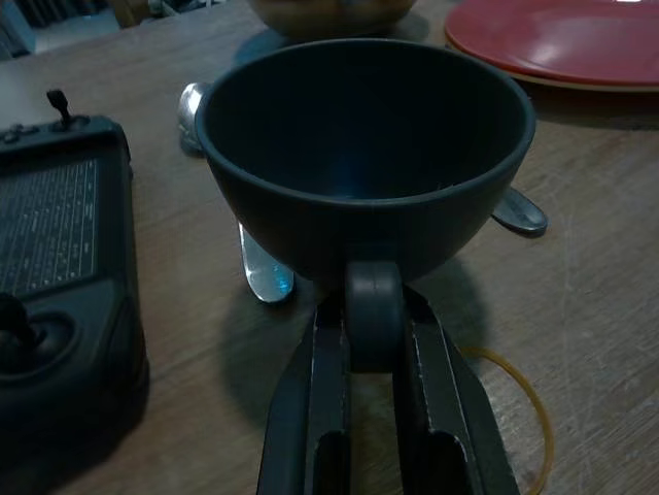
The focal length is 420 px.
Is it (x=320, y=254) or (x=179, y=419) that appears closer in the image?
(x=320, y=254)

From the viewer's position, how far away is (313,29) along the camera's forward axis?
0.335m

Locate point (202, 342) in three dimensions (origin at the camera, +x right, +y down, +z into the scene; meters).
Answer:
(-0.050, 0.037, 0.160)

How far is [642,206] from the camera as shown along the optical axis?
0.181 m

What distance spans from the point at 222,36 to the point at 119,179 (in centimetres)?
28.3

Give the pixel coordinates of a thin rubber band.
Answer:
(524, 413)

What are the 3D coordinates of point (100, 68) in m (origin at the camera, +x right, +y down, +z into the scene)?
(-0.222, -0.168, 0.402)

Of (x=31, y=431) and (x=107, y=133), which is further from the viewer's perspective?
(x=107, y=133)

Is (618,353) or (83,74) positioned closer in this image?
(618,353)

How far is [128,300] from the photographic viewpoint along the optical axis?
0.144 meters

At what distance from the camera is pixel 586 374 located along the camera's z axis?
13.1 centimetres

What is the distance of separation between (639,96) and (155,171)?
0.289m

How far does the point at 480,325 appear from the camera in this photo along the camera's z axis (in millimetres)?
147

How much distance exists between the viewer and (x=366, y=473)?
0.398ft

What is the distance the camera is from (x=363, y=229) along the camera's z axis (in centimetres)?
8.8

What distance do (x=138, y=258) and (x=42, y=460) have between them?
93 mm

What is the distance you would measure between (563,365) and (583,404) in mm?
13

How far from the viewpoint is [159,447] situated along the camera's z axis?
13.3 cm
